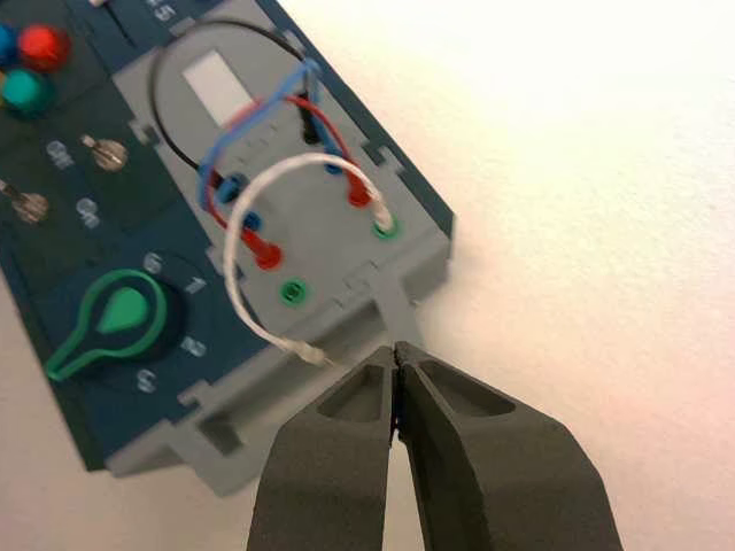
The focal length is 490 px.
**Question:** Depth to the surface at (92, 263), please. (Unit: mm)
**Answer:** 263 mm

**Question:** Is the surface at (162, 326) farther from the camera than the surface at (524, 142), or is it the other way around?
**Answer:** the surface at (524, 142)

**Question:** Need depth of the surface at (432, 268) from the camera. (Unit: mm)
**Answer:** 259 mm

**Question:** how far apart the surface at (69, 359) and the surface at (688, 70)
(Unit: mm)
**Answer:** 427 mm

